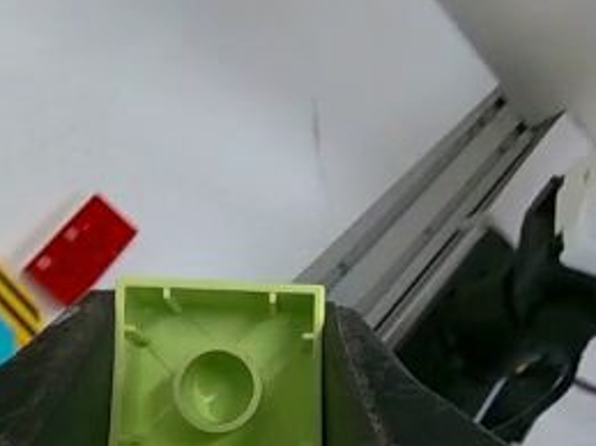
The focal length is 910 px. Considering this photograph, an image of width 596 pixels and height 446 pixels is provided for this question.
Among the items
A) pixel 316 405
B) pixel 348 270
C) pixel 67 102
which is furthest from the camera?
pixel 348 270

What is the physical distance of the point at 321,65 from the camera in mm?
668

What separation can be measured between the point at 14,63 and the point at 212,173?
0.445 ft

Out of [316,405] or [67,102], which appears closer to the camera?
[316,405]

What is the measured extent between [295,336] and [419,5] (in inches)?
26.62

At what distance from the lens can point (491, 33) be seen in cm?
83.0

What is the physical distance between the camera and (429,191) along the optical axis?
27.89 inches

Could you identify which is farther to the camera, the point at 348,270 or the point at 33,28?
the point at 348,270

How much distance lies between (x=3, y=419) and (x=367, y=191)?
55.8 cm

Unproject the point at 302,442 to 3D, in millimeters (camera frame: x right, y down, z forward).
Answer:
(1, 33, 134)

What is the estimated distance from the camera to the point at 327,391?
120 mm

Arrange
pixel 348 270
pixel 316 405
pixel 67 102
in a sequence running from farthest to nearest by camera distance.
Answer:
pixel 348 270 > pixel 67 102 > pixel 316 405

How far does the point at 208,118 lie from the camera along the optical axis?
1.905 feet

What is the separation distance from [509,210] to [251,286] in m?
0.611

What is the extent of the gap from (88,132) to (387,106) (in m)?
0.260

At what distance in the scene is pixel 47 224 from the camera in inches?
18.89

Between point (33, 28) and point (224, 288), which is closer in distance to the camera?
point (224, 288)

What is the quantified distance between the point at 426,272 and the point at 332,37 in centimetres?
19.1

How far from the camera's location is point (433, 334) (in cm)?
60.5

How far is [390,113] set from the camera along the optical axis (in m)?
0.692

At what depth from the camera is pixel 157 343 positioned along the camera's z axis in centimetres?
13.8

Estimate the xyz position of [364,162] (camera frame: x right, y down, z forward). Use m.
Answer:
(0.047, -0.044, 0.652)

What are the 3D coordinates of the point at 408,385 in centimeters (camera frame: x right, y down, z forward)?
(1.3, 1.9, 10.4)
